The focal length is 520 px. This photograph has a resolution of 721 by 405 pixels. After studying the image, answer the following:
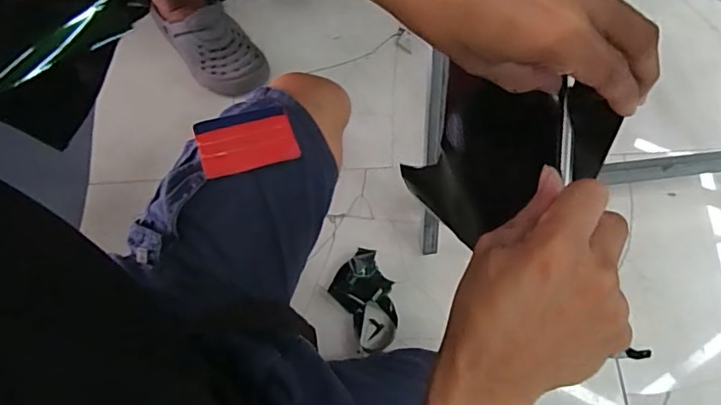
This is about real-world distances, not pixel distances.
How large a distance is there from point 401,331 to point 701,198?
0.591m

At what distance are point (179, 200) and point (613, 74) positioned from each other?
16.56 inches

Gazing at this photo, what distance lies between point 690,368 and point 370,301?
0.511 meters

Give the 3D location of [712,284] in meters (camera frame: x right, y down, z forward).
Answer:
(0.585, 0.137, 0.860)

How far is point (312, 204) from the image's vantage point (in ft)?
1.885

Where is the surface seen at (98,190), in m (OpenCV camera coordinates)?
(-0.435, -0.021, 0.860)

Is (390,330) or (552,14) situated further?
(390,330)

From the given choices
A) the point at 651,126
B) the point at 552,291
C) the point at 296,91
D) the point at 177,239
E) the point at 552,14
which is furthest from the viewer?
the point at 651,126

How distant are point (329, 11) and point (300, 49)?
98mm

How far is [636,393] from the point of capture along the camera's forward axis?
0.796m

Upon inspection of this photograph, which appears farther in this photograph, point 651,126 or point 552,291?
point 651,126

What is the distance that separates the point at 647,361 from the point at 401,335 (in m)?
0.391

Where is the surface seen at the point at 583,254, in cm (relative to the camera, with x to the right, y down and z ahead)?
(9.8, 2.3, 22.8)

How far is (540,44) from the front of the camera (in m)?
0.214

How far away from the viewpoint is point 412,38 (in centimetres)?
99.3

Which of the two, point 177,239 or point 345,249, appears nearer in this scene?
point 177,239

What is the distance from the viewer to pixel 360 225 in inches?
34.47

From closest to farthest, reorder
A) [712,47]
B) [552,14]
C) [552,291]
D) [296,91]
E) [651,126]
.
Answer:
[552,14]
[552,291]
[296,91]
[651,126]
[712,47]

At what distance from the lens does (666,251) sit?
897mm

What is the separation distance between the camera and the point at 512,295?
237 mm

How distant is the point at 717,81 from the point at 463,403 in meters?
1.115

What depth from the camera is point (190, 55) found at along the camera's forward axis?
0.911 metres

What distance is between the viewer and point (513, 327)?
0.238 m
